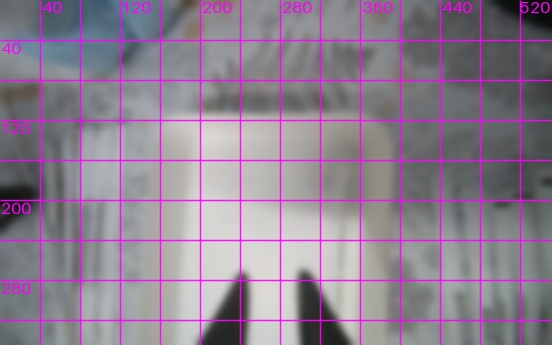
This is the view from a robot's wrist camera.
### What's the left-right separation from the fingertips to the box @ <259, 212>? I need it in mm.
14 mm left

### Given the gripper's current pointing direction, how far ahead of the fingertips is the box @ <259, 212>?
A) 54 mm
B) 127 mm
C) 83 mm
C

